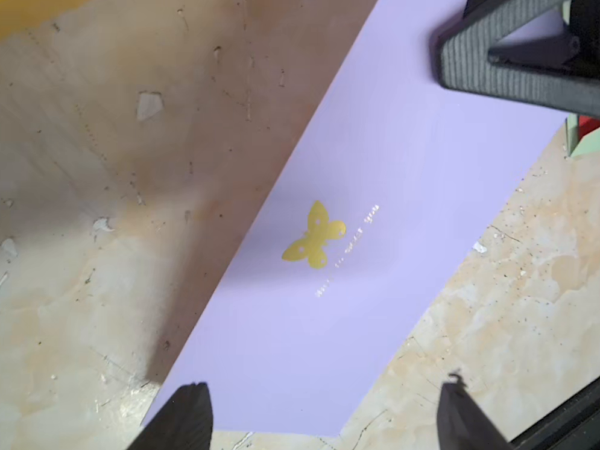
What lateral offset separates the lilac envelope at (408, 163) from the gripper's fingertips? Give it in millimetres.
35 mm right
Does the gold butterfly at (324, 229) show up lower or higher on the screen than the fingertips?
higher
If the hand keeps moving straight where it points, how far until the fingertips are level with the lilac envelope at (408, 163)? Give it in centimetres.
7.4 cm
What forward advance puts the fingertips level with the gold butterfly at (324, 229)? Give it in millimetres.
66 mm
